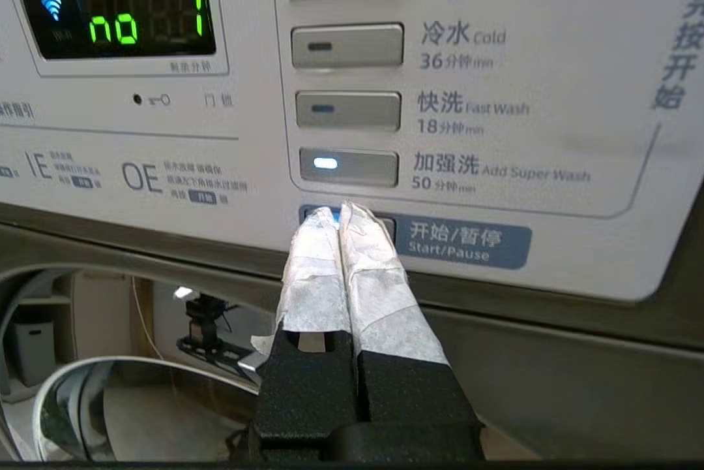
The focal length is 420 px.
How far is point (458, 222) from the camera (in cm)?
12.4
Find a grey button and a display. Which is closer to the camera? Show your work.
Grey button: at (360, 44), depth ≈ 10.8 cm
Display: at (82, 28), depth ≈ 14.0 cm
Depths: 10.8 < 14.0
Closer to the camera: grey button
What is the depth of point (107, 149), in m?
0.16
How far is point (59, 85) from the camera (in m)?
0.15
